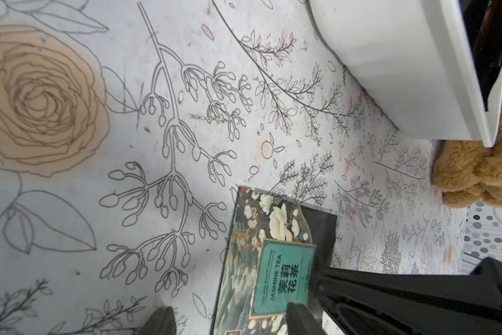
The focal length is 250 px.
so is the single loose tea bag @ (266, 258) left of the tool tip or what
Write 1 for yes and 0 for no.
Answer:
0
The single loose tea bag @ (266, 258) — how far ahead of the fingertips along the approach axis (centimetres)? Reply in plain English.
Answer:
Along the tool axis, the single loose tea bag @ (266, 258) sits beyond the tool tip by 3.9 centimetres.
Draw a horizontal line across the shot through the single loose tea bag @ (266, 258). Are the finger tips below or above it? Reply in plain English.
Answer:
The finger tips appear below the single loose tea bag @ (266, 258) in the shot.
